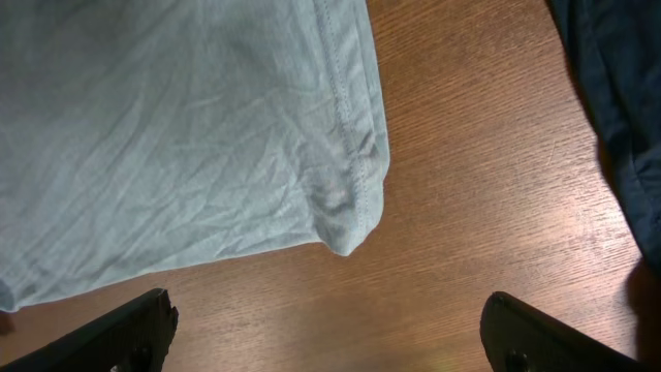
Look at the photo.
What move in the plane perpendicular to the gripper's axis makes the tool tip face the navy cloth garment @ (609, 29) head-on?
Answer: 5.5 inches right / 2.9 inches up
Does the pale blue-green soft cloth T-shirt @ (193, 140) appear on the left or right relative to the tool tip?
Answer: left
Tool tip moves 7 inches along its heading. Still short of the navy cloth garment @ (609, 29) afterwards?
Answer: no
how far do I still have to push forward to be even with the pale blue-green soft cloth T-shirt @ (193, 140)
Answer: around 6.2 inches
